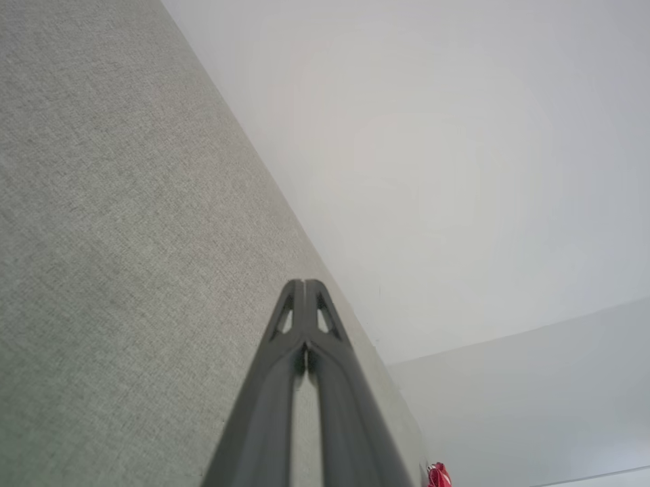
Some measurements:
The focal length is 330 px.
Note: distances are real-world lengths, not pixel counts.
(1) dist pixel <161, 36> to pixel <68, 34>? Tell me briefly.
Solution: ~107 millimeters
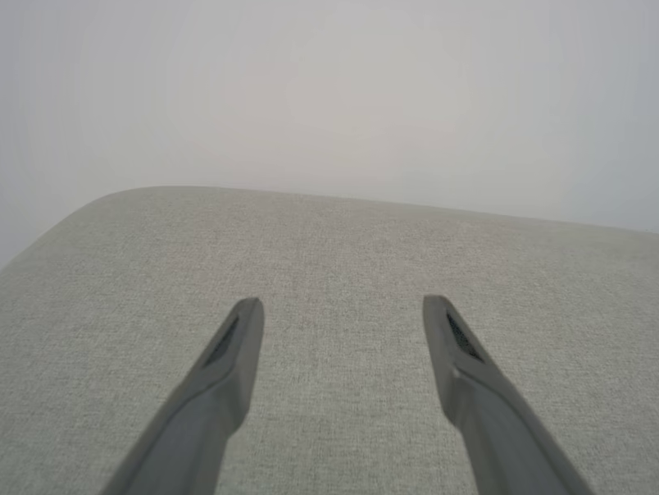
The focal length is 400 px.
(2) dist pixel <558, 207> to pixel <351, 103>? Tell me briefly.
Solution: ~372 millimeters
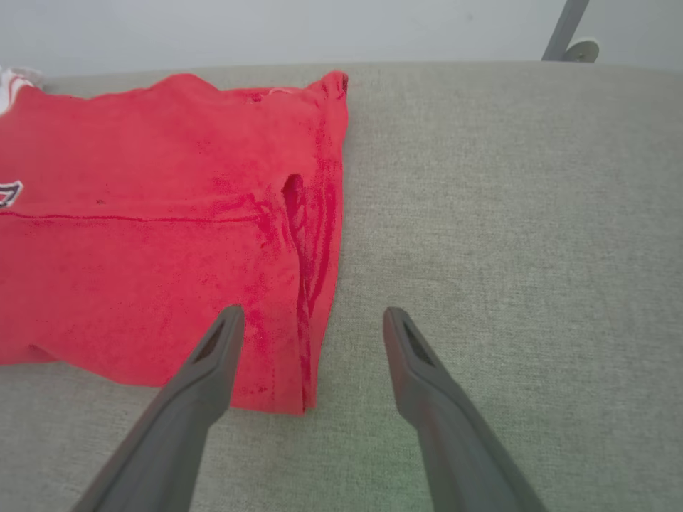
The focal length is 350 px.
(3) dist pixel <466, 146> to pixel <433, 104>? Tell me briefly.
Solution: ~48 millimeters
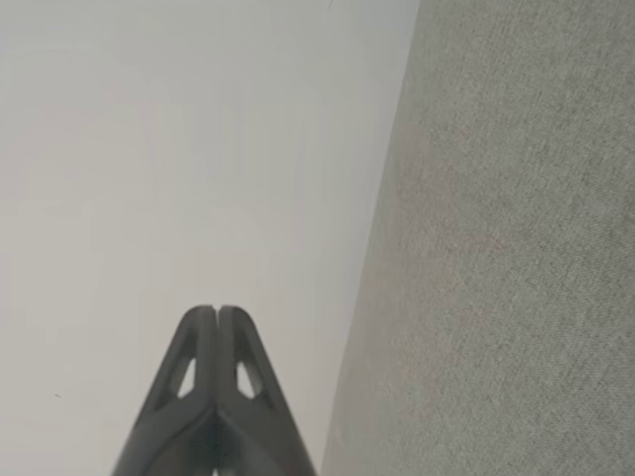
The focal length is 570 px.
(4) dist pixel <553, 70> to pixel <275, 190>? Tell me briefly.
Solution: ~375 millimeters
